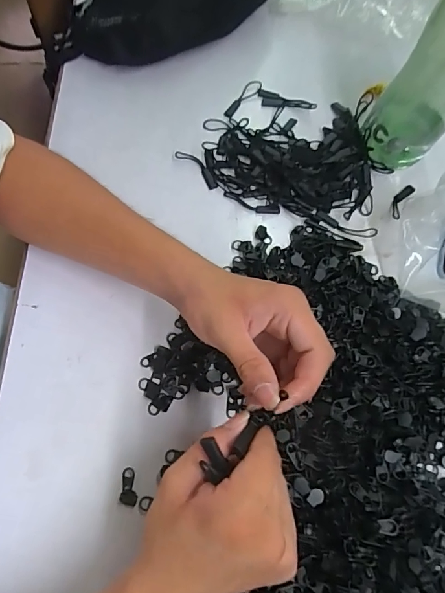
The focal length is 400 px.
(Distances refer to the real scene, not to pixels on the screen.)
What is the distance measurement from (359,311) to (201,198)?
0.19 metres

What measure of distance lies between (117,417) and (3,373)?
0.11 m

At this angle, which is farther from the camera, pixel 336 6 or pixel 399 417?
pixel 336 6

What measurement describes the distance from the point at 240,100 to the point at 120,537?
1.462ft

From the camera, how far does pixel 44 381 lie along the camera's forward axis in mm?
331

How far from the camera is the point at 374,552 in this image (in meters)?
0.30

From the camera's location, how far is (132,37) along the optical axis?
41.3cm

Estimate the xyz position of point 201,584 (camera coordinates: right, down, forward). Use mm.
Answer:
(-12, 150, 209)

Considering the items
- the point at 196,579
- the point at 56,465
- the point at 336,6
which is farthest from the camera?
the point at 336,6

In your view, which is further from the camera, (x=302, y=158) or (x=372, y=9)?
(x=372, y=9)

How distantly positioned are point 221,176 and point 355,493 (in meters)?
0.31

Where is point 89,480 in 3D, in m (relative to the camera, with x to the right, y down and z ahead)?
(-0.107, 0.145, 0.308)

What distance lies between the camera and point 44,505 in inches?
11.66

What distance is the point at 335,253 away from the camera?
1.296ft

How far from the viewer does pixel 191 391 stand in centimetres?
34.3

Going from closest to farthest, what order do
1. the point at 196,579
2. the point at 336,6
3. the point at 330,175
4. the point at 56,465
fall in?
the point at 196,579
the point at 56,465
the point at 330,175
the point at 336,6

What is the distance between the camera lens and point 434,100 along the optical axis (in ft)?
1.35

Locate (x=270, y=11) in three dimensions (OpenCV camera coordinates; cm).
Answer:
(5.6, -34.6, 48.5)

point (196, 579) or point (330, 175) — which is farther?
point (330, 175)

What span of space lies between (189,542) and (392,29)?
0.58 m

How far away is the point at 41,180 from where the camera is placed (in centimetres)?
31.1

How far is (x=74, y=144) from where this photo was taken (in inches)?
16.85

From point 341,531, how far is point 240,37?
0.52m
